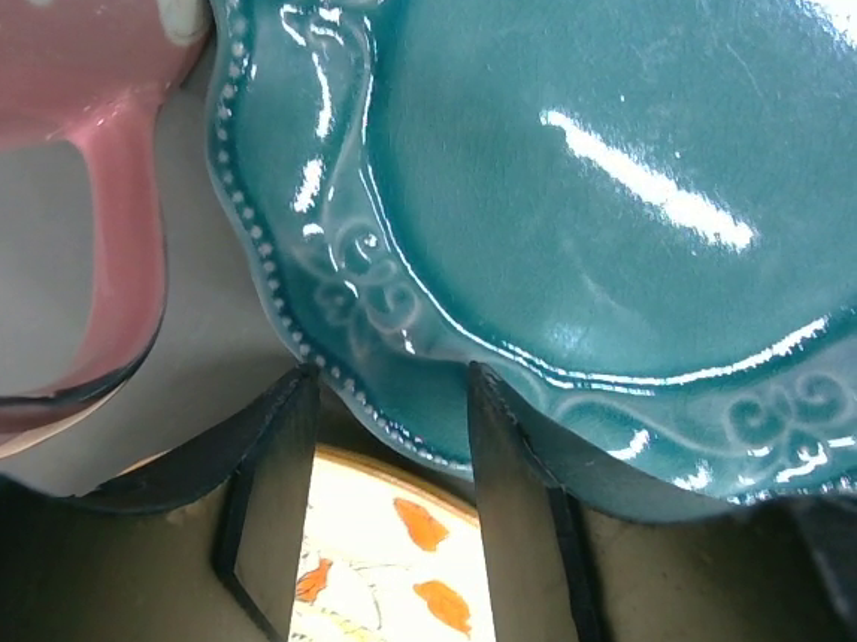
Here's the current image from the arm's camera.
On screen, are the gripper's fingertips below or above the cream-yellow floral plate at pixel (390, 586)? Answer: above
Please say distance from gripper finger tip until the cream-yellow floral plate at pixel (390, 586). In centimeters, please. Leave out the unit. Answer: 8
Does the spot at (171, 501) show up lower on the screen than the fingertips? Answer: yes
